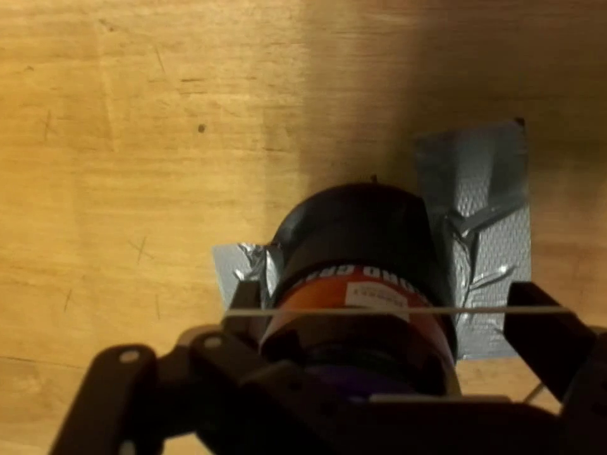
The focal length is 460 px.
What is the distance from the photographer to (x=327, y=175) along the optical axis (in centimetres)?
23.8

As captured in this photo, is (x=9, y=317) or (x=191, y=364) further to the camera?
(x=9, y=317)

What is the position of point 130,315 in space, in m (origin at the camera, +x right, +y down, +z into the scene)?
(-0.108, 0.055, 0.289)

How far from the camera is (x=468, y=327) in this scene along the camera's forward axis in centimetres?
24.8

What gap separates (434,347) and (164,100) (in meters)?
0.180

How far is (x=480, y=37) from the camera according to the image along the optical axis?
205 mm

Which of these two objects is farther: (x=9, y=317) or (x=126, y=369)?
(x=9, y=317)

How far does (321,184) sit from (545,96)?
10.9cm

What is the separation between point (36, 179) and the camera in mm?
270

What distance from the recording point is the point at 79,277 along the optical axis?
0.940 feet

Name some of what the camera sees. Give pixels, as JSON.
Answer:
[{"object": "thin pale rubber band", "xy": [478, 311]}]

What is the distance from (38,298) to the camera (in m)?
0.298

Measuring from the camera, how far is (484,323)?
0.246 meters

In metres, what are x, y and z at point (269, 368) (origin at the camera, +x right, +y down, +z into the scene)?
(-0.007, 0.029, 0.095)

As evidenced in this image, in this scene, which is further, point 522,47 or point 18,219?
point 18,219

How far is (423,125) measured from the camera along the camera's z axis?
22.1cm

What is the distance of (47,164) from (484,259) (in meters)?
0.246

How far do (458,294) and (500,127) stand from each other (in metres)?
0.086
